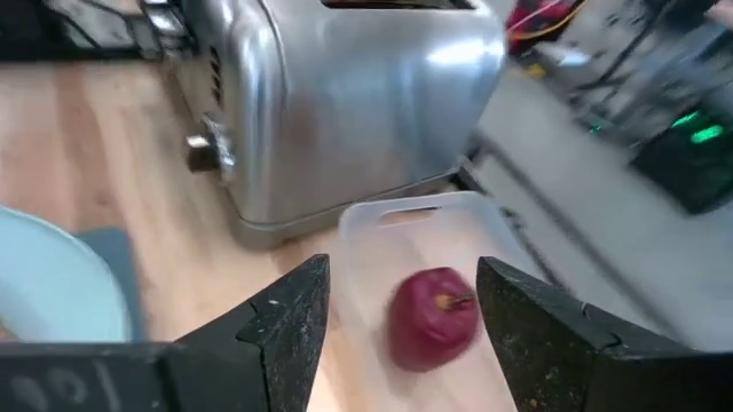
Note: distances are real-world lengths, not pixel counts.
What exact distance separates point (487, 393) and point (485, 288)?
235 mm

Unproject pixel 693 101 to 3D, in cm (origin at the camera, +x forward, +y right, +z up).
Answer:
(202.8, 176.7, 60.0)

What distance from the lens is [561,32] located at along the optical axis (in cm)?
267.2

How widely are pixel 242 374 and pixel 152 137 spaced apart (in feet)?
1.291

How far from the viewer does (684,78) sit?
82.38 inches

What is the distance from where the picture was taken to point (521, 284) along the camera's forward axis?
0.276 feet

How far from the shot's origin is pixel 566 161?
79.79 inches

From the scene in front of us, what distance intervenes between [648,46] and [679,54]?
212 millimetres

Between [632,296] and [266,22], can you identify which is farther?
[632,296]

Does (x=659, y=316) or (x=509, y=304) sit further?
(x=659, y=316)

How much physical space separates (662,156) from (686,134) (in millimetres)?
148

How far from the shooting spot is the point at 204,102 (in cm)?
28.6

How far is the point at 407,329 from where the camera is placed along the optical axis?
0.793 ft

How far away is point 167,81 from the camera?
1.417 ft

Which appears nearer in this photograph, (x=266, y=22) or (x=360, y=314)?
(x=266, y=22)

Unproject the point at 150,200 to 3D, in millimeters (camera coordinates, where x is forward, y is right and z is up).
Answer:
(328, -197, 8)

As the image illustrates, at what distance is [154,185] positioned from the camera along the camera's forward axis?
0.338m
